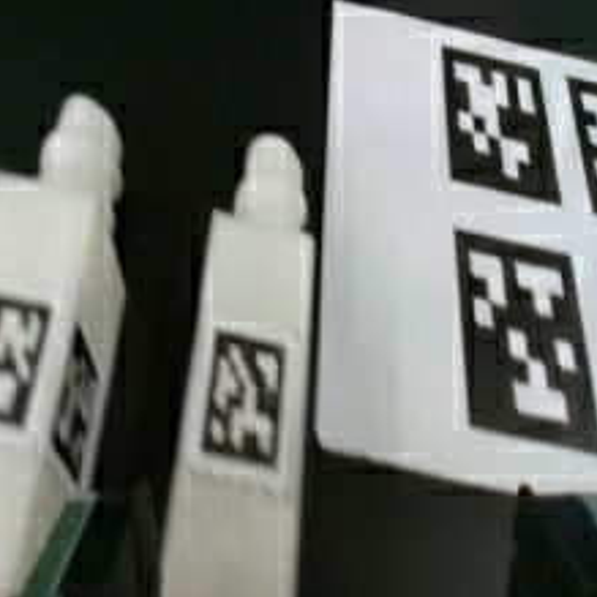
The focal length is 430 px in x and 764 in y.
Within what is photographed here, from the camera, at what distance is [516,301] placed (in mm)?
165

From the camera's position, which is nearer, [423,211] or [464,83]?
[423,211]

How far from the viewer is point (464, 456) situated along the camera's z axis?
0.144 metres

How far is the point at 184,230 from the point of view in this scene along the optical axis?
0.164m

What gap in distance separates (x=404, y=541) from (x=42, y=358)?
0.108 m

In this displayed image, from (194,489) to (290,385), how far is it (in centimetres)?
2.8

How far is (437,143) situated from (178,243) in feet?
0.367

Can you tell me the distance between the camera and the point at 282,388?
0.114 metres

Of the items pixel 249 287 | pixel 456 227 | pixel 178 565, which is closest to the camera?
pixel 178 565

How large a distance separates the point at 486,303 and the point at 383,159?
0.053 metres

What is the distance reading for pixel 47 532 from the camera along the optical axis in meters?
0.111

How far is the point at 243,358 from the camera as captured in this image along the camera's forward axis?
11.6cm

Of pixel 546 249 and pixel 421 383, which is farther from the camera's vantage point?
pixel 546 249

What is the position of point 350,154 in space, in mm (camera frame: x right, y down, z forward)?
(22, -34, 182)

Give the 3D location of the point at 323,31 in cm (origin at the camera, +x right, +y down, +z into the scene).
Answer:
(1.2, -7.1, 20.4)

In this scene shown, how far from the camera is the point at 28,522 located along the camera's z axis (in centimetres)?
10.1

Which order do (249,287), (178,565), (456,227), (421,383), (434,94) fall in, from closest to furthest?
(178,565), (249,287), (421,383), (456,227), (434,94)

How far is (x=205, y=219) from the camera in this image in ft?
0.545

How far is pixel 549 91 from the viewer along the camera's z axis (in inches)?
8.01

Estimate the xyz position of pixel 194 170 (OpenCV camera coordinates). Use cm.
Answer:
(-4.1, -2.9, 17.3)

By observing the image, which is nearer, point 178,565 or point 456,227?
point 178,565
